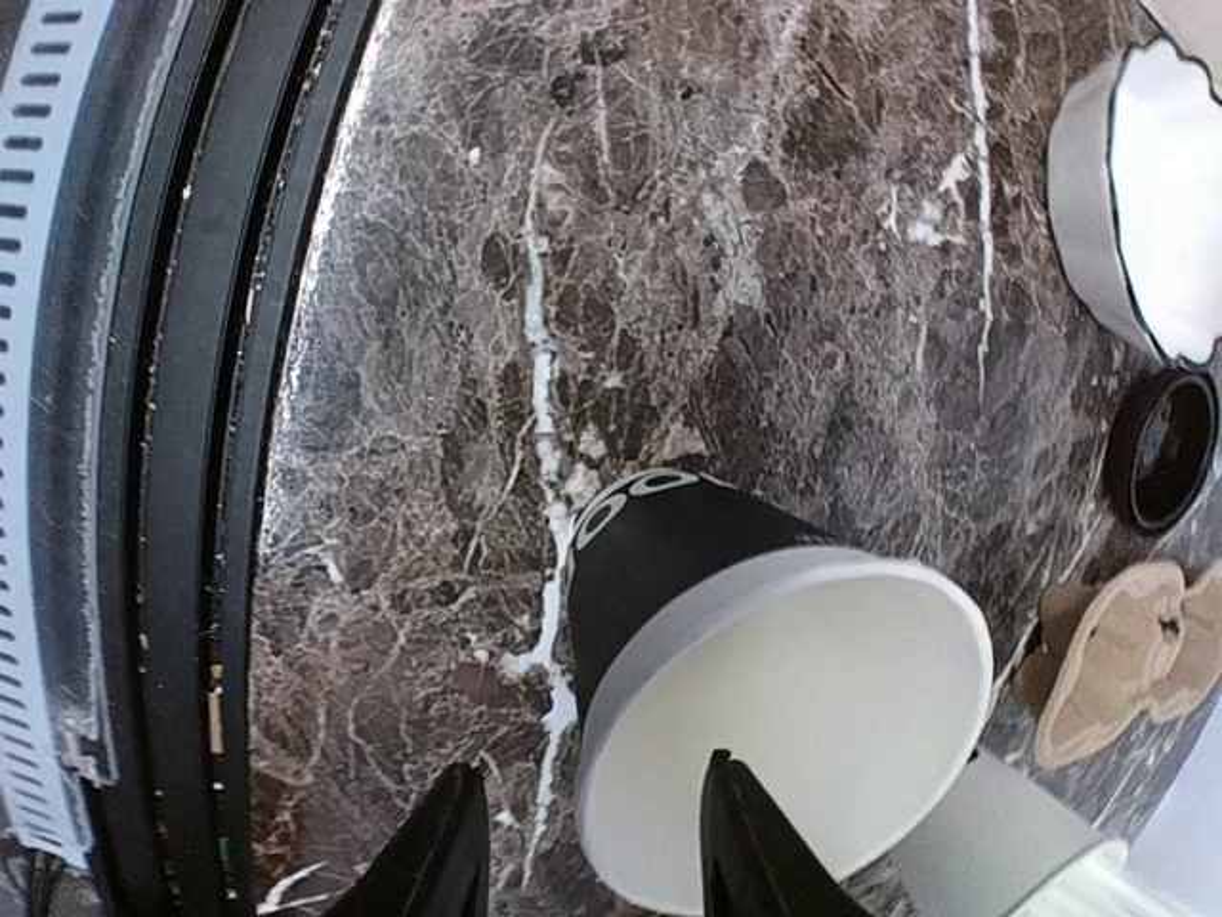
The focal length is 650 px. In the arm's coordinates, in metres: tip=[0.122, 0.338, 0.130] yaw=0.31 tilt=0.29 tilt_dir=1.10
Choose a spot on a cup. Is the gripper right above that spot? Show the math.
Cup: pixel (732, 629)
Where the gripper would land: (592, 779)
Offset right in the picture ≈ 0.022 m
Offset up in the picture ≈ 0.023 m
Picture right, in the arm's axes = (cos(yaw), sin(yaw)) = (cos(0.31), sin(0.31)) = (0.952, 0.305)
Picture up, in the arm's axes = (-sin(yaw), cos(yaw)) = (-0.305, 0.952)
Move = offset right × picture right + offset up × picture up = 0.022 × (0.952, 0.305) + 0.023 × (-0.305, 0.952) = (0.014, 0.029) m
New position = tip + move = (0.122, 0.338) + (0.014, 0.029) = (0.136, 0.367) m
Length of the move = √(0.014² + 0.029²) = 0.032 m
Lined up (within 0.02 m)? 0.032 ≥ 0.02, so no
